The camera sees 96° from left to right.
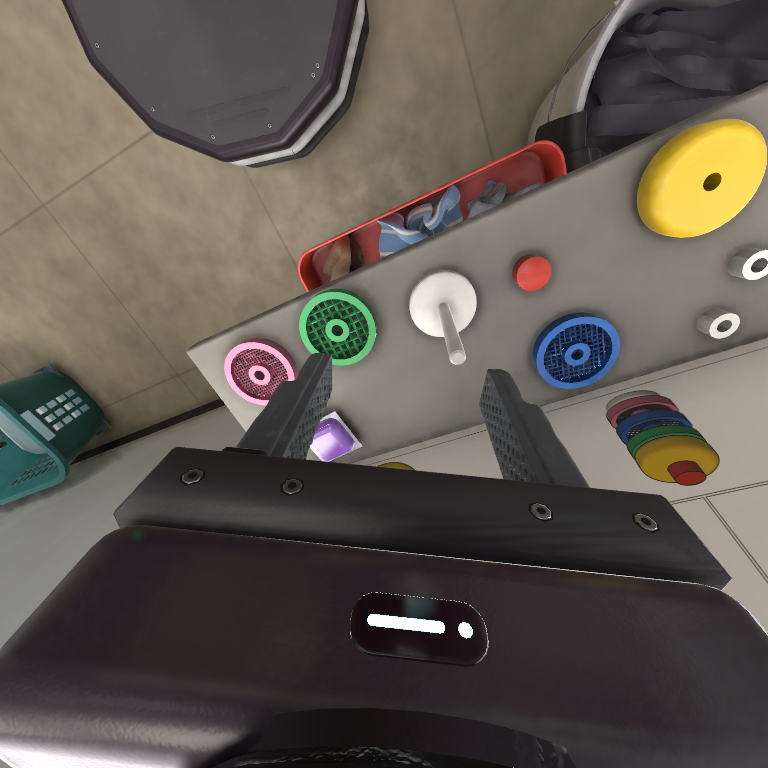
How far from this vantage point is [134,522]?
0.206ft

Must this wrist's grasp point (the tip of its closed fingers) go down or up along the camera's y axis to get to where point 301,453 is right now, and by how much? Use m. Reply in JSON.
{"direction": "down", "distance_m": 0.026}

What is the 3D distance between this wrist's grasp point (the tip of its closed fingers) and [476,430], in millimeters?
153

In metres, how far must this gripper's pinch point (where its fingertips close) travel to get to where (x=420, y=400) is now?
0.134

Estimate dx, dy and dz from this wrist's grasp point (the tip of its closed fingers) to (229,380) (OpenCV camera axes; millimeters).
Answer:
(-140, -1, 123)

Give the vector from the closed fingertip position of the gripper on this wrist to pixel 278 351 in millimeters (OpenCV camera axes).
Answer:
(-94, -23, 107)

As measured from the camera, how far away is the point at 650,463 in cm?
22.5

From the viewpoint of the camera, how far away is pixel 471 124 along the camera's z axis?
840mm

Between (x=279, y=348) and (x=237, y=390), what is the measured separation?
0.055 metres

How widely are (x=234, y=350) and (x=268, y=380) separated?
0.115 feet

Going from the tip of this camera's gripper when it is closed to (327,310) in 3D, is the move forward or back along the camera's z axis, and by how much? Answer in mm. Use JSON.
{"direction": "forward", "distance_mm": 98}

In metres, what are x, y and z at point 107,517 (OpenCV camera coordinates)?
(-0.673, 0.325, 0.837)

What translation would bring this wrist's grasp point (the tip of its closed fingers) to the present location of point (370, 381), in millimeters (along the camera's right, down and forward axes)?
(-22, 0, 126)

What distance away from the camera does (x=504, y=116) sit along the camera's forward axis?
0.828 meters

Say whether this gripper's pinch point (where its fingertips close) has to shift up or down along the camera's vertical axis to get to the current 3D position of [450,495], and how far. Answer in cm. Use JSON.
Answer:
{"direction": "down", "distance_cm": 2.5}

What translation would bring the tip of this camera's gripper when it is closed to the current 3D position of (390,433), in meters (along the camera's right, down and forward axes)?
(-0.005, 0.047, 0.150)

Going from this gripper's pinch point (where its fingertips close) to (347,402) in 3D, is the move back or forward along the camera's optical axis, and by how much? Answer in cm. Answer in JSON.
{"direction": "forward", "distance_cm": 13.7}

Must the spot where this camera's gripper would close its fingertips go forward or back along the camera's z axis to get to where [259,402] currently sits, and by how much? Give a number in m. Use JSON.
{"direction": "forward", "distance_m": 0.131}

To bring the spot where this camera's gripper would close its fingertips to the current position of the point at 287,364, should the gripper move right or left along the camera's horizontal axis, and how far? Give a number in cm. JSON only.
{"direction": "left", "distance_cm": 8.8}

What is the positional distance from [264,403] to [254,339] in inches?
2.22
